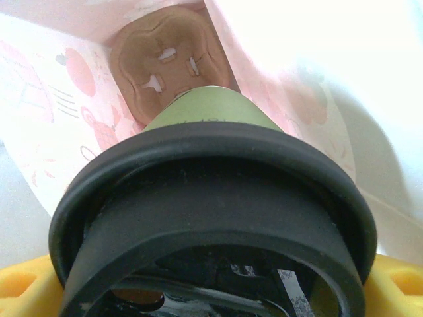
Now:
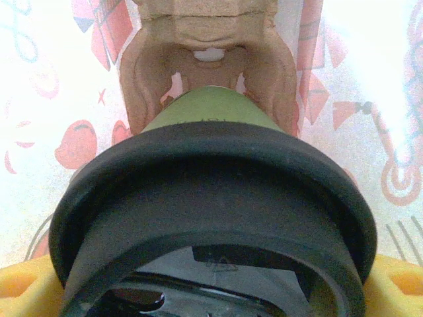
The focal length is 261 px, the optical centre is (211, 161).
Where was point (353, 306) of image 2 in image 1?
on the gripper
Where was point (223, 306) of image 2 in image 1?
moved
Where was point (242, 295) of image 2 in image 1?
moved
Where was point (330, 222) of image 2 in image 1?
on the gripper
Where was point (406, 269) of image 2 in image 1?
on the gripper
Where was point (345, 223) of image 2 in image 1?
on the gripper
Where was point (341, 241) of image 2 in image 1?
on the gripper
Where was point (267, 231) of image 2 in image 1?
on the gripper
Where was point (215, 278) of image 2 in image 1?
moved
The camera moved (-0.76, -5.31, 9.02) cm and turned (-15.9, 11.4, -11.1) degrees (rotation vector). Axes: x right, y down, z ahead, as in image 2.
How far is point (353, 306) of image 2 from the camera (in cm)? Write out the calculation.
In image 1: it moves with the camera, so can't triangulate
Depth by eye ≈ 6.6 cm
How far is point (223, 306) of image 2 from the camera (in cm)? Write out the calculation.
In image 1: it moved, so can't triangulate
Depth by eye ≈ 7.3 cm
